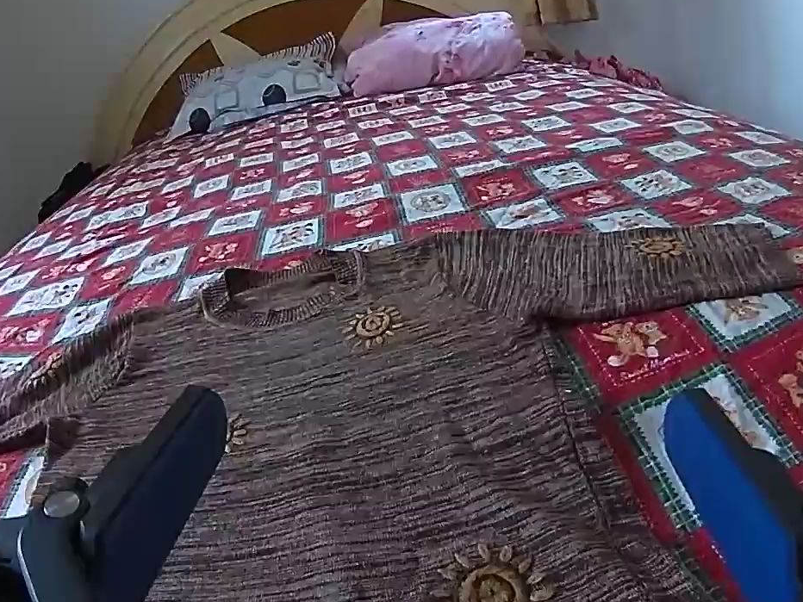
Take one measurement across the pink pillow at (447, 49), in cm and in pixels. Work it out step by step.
Actual size ≈ 55.8 cm
Edge pixels: (346, 65), (520, 38)
Apparent size = √((520 − 346)² + (65 − 38)²) = 176 px
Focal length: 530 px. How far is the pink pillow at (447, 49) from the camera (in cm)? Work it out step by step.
Depth = focal length × actual size / apparent size = 530 × 55.8 / 176 = 168.0 cm
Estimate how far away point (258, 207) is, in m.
0.781
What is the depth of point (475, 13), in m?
1.885
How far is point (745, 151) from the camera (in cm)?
71.3
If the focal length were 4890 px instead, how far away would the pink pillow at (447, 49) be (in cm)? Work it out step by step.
Depth = focal length × actual size / apparent size = 4890 × 55.8 / 176 = 1550.4 cm
